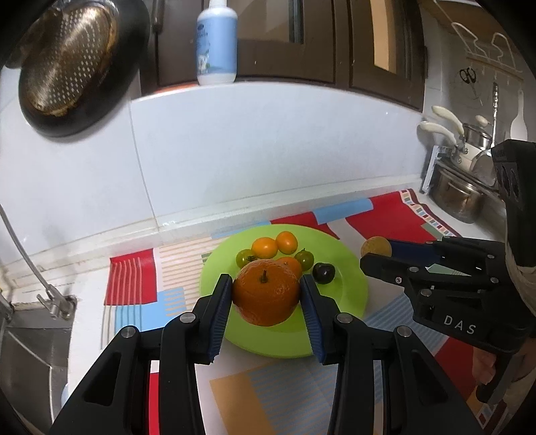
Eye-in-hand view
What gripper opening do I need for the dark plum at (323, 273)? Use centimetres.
Approximately 3 cm.

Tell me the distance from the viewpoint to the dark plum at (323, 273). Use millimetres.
251 mm, roughly.

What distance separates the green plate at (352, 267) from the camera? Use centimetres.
It's roughly 27 cm from the lens.

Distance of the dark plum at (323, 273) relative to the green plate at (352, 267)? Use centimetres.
approx 5 cm

